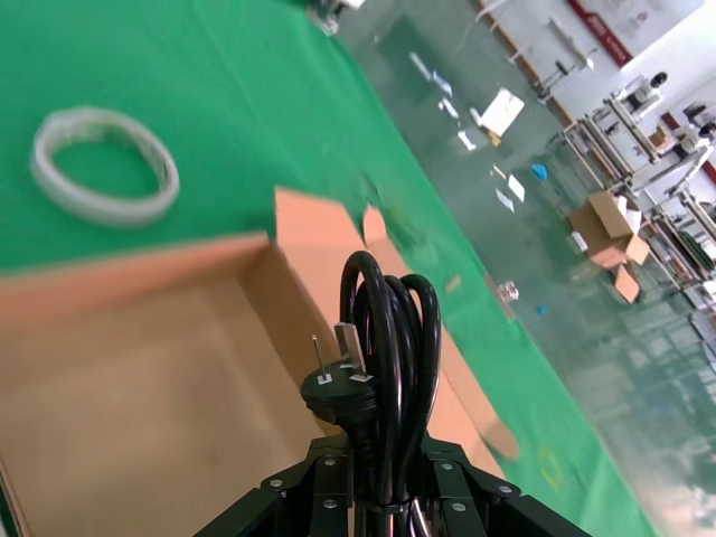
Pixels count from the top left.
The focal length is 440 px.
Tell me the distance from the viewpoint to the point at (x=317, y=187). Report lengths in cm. Somewhere near 47.8 centimeters.
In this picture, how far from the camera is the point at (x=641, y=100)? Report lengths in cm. It's 567.3 centimeters away.
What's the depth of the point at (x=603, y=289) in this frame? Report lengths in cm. 370.3 centimeters.
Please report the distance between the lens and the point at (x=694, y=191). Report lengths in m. Close to 5.725 meters.
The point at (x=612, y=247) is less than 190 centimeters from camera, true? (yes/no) No
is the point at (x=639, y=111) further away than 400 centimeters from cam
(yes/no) Yes
